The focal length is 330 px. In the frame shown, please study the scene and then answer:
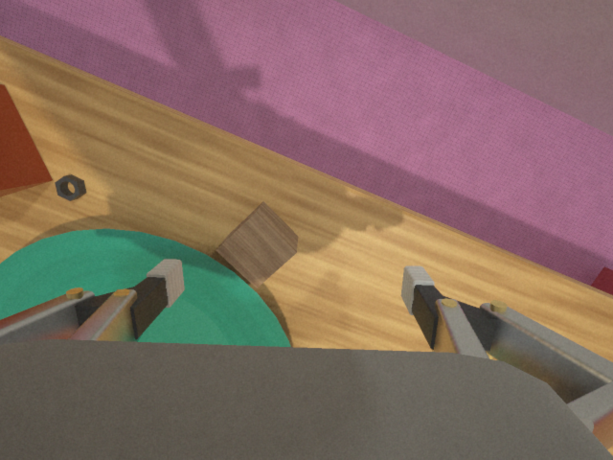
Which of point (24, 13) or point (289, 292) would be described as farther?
point (24, 13)

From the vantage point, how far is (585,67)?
64.1cm

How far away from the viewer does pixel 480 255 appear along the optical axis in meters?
0.210

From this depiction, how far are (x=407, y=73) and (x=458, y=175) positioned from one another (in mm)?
320

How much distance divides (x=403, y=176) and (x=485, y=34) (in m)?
0.383

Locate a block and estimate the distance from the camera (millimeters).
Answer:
(260, 245), 177 millimeters

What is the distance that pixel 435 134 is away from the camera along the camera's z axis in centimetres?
92.4

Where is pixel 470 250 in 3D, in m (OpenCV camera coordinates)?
(0.105, 0.013, 0.209)

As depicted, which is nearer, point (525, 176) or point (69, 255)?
point (69, 255)

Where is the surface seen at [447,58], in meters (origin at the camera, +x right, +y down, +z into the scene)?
(0.374, -0.451, 0.870)

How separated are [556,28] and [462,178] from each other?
0.441 metres

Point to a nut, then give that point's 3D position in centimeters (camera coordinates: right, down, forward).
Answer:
(65, 190), at (-14.2, -2.3, 19.7)

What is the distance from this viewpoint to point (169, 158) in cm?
19.5

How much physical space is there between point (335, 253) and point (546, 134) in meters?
1.006

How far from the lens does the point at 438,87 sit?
89.0cm

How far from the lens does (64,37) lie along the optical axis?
34.08 inches

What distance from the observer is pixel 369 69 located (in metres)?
0.879

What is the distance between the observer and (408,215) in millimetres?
204
